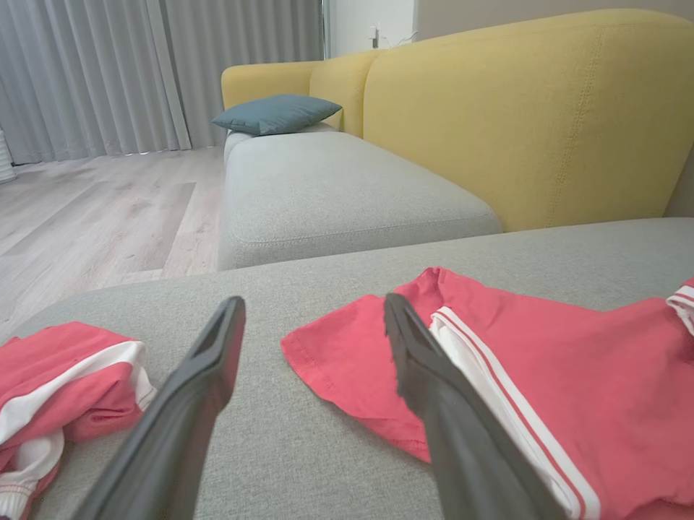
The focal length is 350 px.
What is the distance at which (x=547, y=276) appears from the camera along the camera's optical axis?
0.399 m

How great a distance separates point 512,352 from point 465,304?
0.215 ft

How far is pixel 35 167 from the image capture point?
291.4 cm

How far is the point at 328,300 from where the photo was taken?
0.363 meters

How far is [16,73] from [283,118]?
298.8 cm

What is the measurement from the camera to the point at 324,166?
3.126 feet

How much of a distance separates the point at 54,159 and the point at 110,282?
3.008 meters

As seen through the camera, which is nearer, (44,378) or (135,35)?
(44,378)

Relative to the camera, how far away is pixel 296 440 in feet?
0.728

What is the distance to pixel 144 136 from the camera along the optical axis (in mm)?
3269

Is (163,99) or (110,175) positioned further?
(163,99)

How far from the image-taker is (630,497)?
18.4cm

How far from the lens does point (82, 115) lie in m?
3.046

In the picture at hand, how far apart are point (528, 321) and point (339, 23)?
3.174 meters

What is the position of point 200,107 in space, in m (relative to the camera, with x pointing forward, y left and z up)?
(3.343, 1.416, 1.484)

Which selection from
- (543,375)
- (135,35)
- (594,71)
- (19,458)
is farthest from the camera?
(135,35)

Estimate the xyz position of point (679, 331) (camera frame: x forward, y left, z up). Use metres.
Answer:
(0.264, -0.238, -0.051)

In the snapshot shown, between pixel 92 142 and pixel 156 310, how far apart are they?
3766mm

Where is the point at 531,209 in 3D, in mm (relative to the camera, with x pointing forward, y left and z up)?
(734, -362, 98)

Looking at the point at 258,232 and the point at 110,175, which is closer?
the point at 258,232

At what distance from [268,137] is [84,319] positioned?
4.164 feet

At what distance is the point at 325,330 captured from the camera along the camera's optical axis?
11.39 inches

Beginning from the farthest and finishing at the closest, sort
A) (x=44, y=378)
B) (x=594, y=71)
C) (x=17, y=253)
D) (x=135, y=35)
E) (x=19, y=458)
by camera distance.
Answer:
1. (x=135, y=35)
2. (x=17, y=253)
3. (x=594, y=71)
4. (x=44, y=378)
5. (x=19, y=458)
